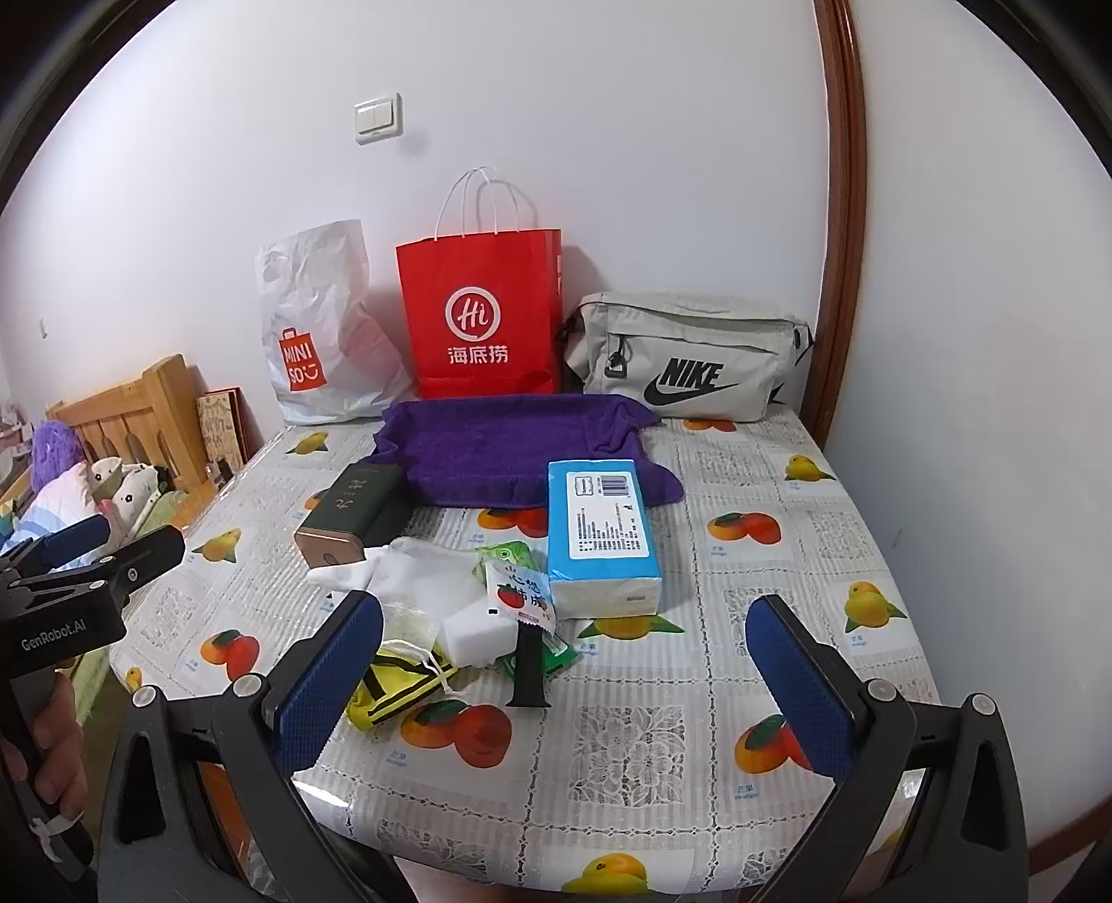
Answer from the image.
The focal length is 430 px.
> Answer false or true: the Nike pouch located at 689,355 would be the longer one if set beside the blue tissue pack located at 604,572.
True
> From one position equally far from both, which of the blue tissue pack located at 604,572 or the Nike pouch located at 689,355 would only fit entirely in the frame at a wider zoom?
The Nike pouch
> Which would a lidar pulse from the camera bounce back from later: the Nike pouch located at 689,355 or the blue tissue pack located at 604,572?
The Nike pouch
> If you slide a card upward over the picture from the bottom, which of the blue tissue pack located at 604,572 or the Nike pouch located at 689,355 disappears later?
The Nike pouch
